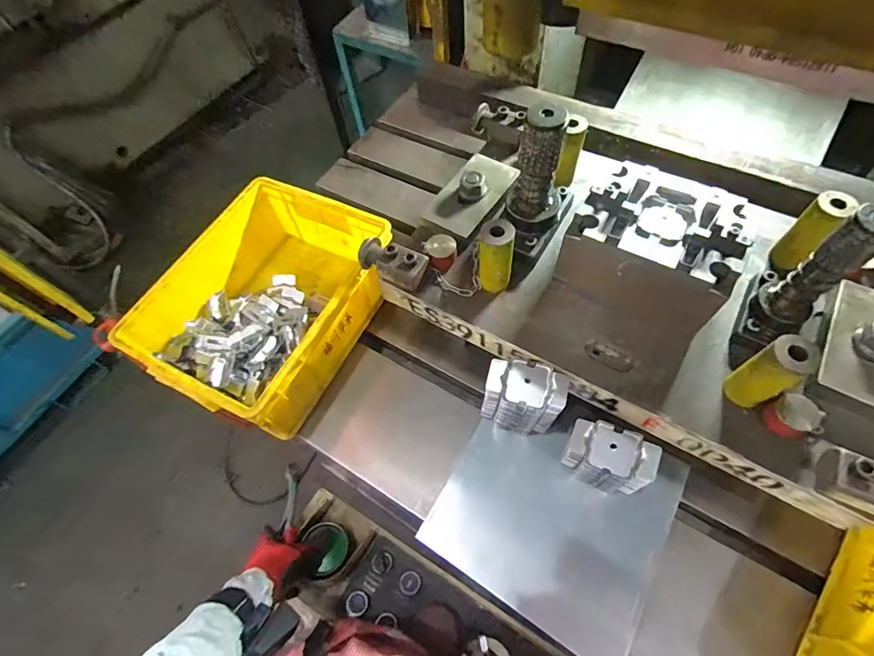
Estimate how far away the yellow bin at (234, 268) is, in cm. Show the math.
Opposite edges: (325, 196), (191, 400)
Real span ≈ 37.4 cm
Apparent span = √((325 − 191)² + (400 − 196)²) = 244 px
Focal length ≈ 440 px
Distance from the camera = focal length × real span / apparent span = 440 × 37.4 / 244 = 67.4 cm
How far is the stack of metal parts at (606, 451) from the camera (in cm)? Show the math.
Opposite edges: (567, 442), (656, 475)
Real span ≈ 11.5 cm
Apparent span = √((656 − 567)² + (475 − 442)²) = 95 px
Distance from the camera = focal length × real span / apparent span = 440 × 11.5 / 95 = 53.3 cm
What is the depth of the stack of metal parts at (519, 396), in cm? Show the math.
Opposite edges: (484, 390), (565, 406)
Real span ≈ 10.6 cm
Apparent span = √((565 − 484)² + (406 − 390)²) = 83 px
Distance from the camera = focal length × real span / apparent span = 440 × 10.6 / 83 = 56.2 cm
